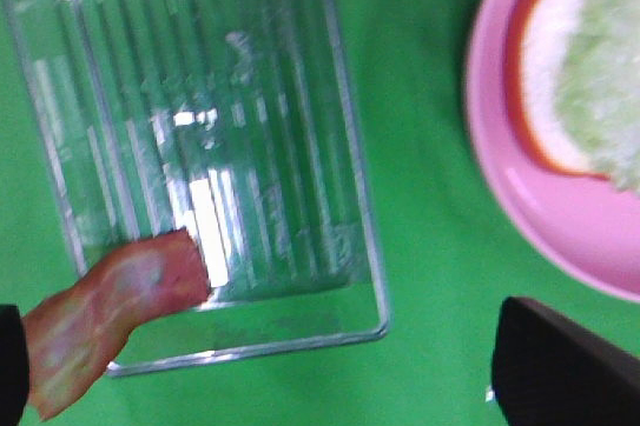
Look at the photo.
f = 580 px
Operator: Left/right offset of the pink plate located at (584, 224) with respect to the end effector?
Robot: 6.3 inches right
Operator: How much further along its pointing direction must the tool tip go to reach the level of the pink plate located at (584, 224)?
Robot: Roughly 6.3 inches
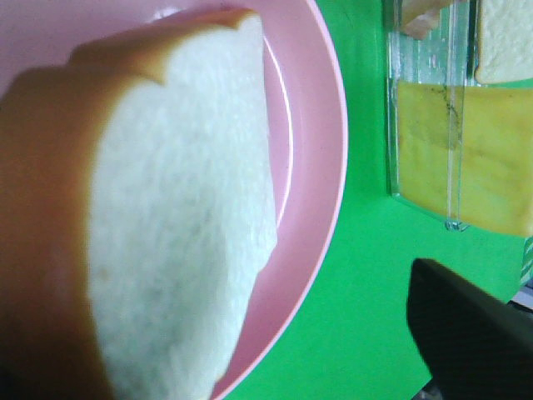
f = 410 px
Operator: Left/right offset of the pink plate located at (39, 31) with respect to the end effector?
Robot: 2.8 inches left
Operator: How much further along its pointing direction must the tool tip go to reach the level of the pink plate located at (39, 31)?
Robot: Roughly 1.6 inches
